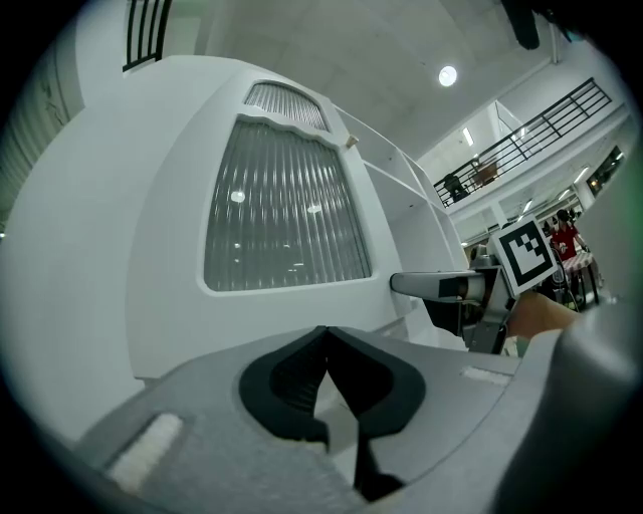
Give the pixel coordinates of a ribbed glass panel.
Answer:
[282,212]

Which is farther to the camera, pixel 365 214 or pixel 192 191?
pixel 365 214

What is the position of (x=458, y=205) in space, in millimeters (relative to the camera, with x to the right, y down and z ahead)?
(3326, -1207, 2899)

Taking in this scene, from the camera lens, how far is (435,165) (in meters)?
3.93

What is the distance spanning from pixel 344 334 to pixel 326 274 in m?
0.07

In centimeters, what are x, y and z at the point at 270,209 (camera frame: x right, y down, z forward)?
(-5.3, -4.6, 14.7)

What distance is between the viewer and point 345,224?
192 millimetres

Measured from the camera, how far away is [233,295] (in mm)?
108

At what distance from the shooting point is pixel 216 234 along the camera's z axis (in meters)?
0.11

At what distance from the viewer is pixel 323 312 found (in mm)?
138

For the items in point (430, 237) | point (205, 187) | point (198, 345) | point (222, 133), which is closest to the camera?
point (198, 345)

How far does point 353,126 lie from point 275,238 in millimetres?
611

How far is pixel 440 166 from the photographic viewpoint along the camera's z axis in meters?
3.82

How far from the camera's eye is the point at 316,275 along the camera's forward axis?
0.15 metres

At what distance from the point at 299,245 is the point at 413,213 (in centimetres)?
57.3

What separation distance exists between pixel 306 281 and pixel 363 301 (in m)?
0.07

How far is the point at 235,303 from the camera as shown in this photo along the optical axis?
11.2 cm

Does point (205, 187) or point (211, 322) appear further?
point (205, 187)
